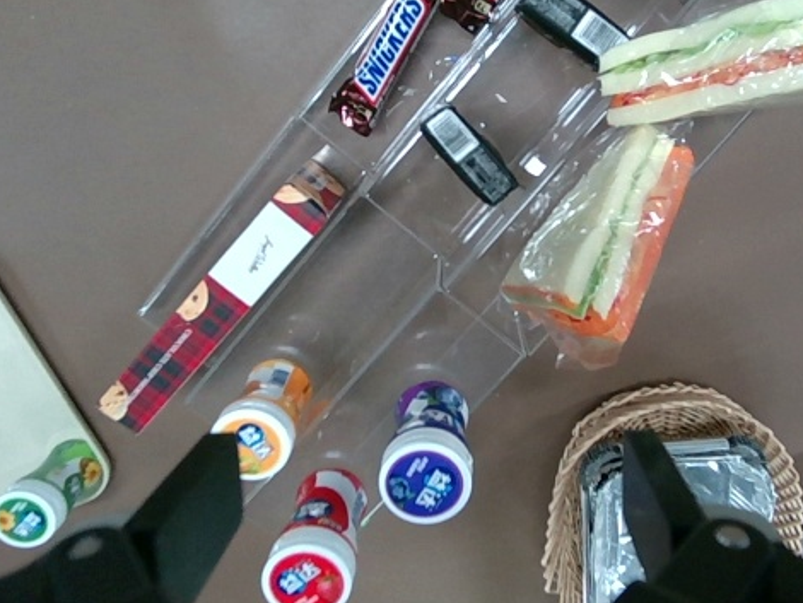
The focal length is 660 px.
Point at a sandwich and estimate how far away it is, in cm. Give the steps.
Location: (800, 46)
Edges: (731, 10), (752, 107)
Span in the image = √((752 - 731)² + (107 - 10)²) = 99 px
Actual span ≈ 5.4 cm
Depth = focal length × actual span / span in the image = 660 × 5.4 / 99 = 36.0 cm
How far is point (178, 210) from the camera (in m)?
0.581
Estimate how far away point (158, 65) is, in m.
0.555
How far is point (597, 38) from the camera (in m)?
0.429
